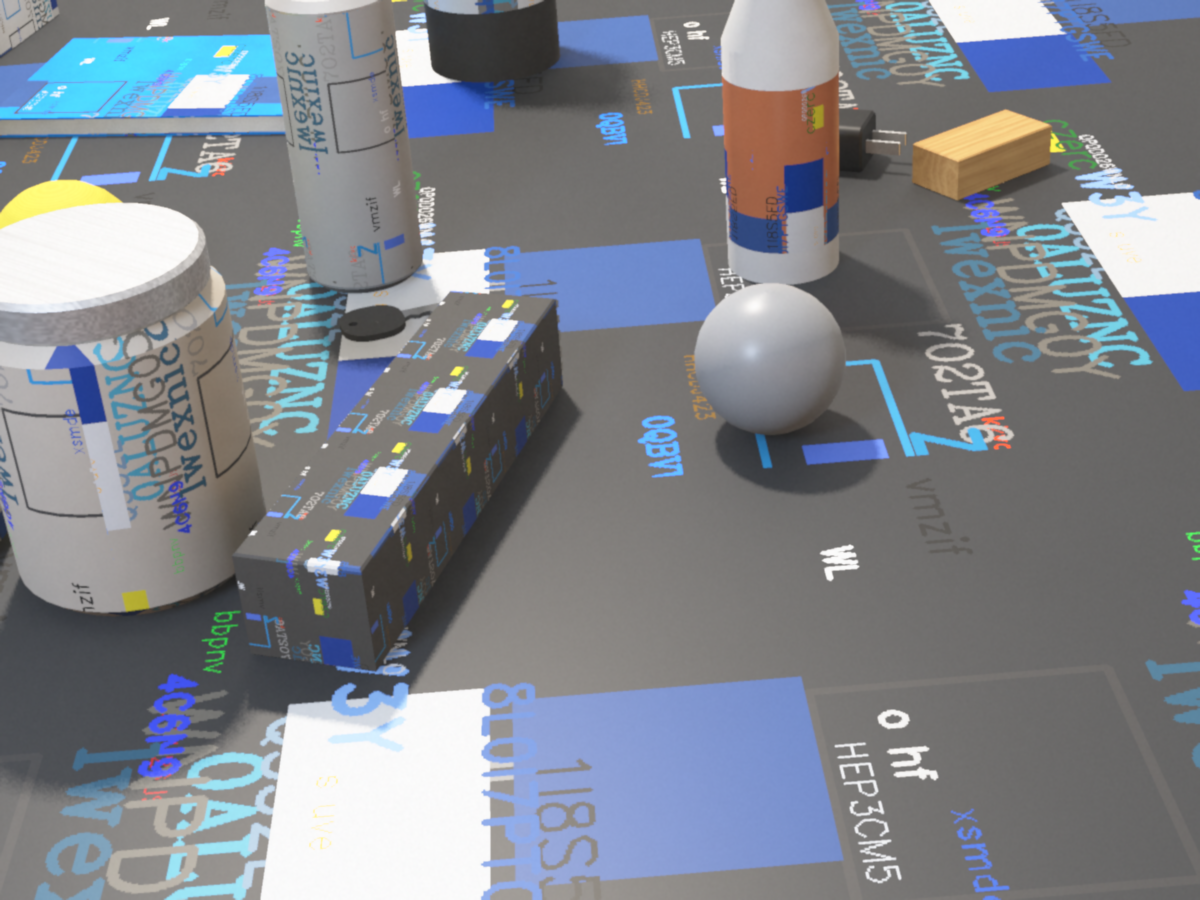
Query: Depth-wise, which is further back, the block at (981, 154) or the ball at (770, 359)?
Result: block
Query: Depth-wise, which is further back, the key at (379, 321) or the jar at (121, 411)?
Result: key
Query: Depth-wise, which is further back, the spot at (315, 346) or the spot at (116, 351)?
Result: spot at (315, 346)
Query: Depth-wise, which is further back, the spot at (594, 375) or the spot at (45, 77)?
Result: spot at (45, 77)
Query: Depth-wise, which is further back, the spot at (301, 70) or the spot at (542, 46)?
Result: spot at (542, 46)
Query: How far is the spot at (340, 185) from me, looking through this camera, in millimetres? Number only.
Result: 821
